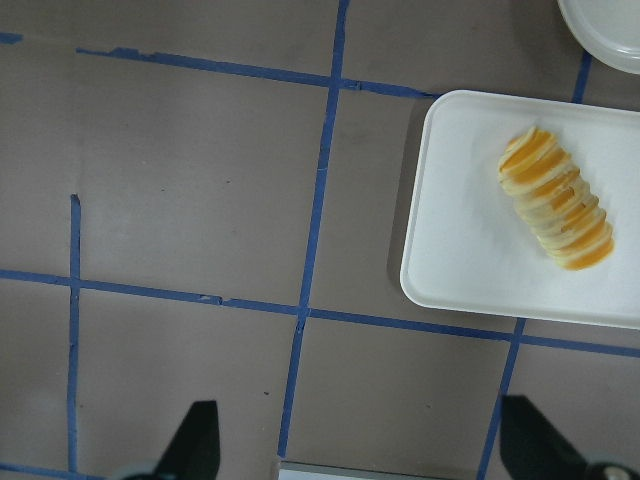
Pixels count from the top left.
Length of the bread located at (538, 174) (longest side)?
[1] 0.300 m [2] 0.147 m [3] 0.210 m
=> 2
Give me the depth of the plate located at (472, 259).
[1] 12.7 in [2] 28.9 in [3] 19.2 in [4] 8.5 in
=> 3
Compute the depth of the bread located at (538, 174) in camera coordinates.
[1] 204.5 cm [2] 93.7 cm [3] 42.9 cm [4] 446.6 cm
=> 3
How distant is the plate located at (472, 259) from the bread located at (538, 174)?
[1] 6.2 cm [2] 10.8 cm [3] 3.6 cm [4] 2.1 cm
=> 2
